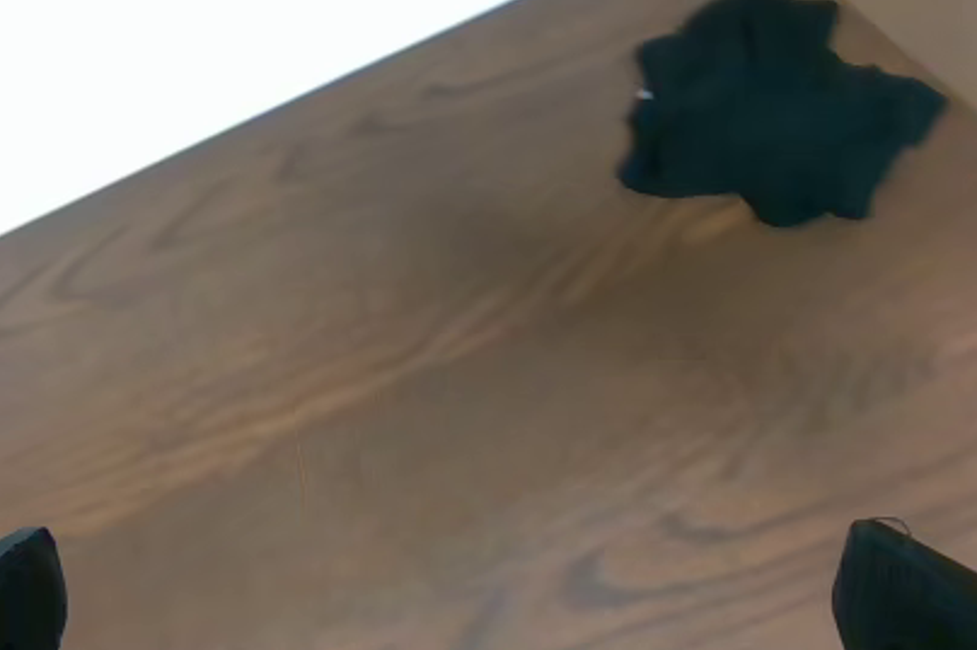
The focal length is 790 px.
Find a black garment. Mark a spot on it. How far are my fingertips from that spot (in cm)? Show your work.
Where the fingertips would meet: at (440, 588), depth ≈ 9.5 cm
Black garment: at (775, 124), depth ≈ 61.9 cm
Ahead = object depth − fingertip depth = 61.9 − 9.5 = 52.4 cm
Right of the fingertips ≈ 26.3 cm
Down from the fingertips ≈ -17.4 cm
Total distance = √(ahead² + right² + down²) = √(52.4² + 26.3² + (-17.4)²) = 61.2 cm
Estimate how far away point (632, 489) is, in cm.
55.3
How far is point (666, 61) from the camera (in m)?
0.667
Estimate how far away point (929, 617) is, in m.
0.075
